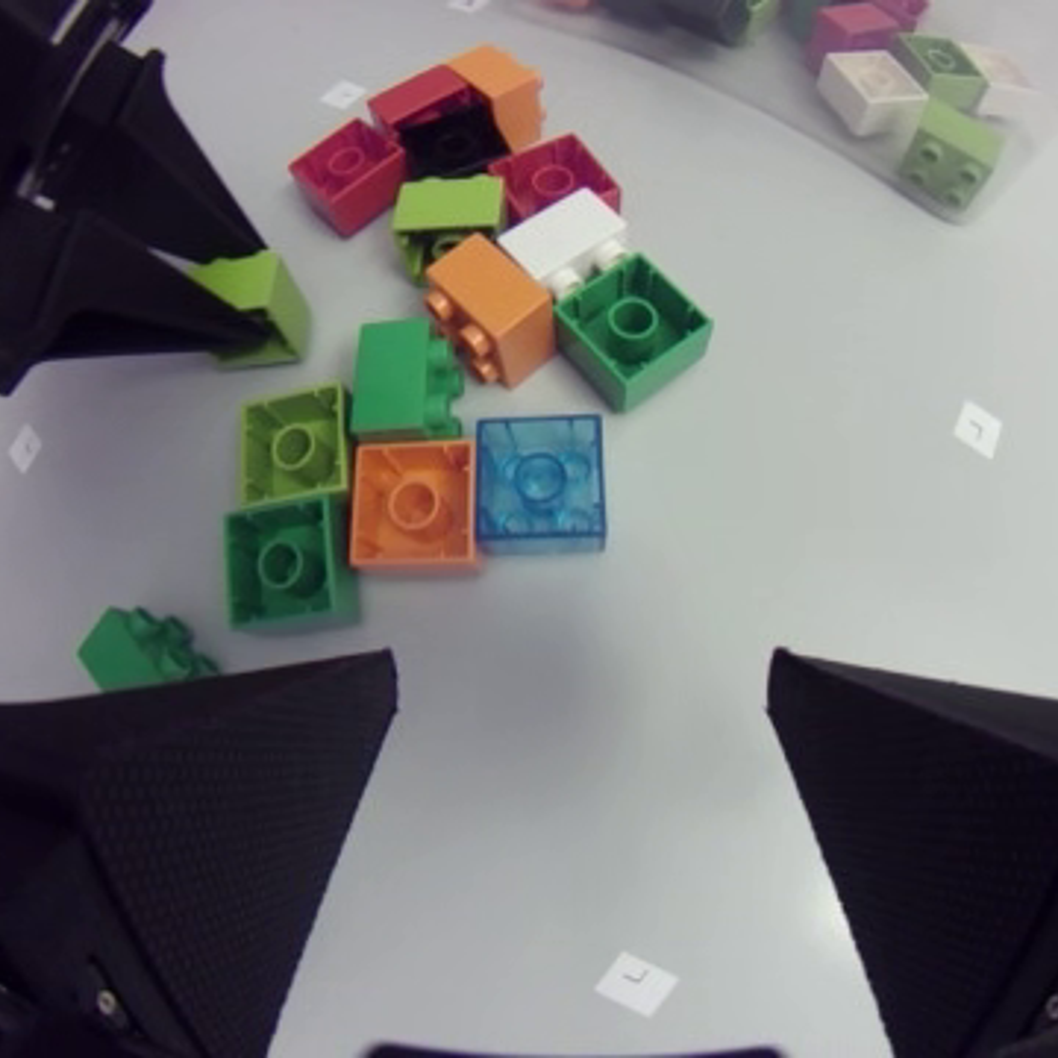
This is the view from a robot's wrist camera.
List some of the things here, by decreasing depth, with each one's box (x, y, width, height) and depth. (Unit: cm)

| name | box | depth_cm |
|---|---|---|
| red toy brick | [291, 120, 118, 118] | 19.8 |
| orange toy brick | [447, 44, 97, 109] | 19.5 |
| red toy brick | [370, 65, 112, 73] | 19.4 |
| red toy brick | [488, 135, 132, 88] | 19.2 |
| white toy brick | [817, 50, 112, 88] | 18.7 |
| green toy brick | [555, 253, 159, 158] | 18.6 |
| green toy brick | [394, 176, 111, 106] | 17.7 |
| green toy brick | [238, 385, 112, 120] | 17.4 |
| white toy brick | [500, 188, 129, 112] | 17.3 |
| orange toy brick | [350, 441, 129, 132] | 16.9 |
| orange toy brick | [426, 235, 129, 153] | 16.7 |
| red toy brick | [805, 3, 103, 73] | 16.6 |
| green toy brick | [223, 497, 136, 132] | 16.5 |
| blue transparent toy brick | [476, 414, 129, 141] | 16.5 |
| green toy brick | [350, 317, 114, 124] | 16.2 |
| green toy brick | [890, 32, 97, 80] | 15.7 |
| green toy brick | [76, 608, 141, 83] | 14.1 |

